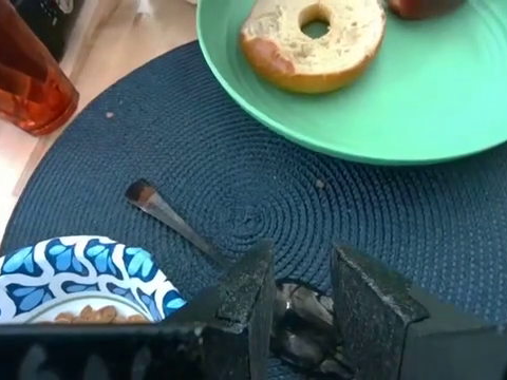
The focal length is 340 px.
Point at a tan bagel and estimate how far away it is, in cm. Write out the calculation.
Location: (308, 64)
Edge pixels: (241, 46), (378, 46)
Apparent size = 378 − 241 = 137 px
Actual size ≈ 9.7 cm
Depth = focal length × actual size / apparent size = 340 × 9.7 / 137 = 24.1 cm
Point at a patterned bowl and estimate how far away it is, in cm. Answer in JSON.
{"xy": [72, 272], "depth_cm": 21.1}
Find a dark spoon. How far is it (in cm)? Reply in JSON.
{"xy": [304, 333], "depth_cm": 18.7}
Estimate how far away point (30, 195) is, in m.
0.279
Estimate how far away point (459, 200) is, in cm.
22.1
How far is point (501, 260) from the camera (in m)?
0.201
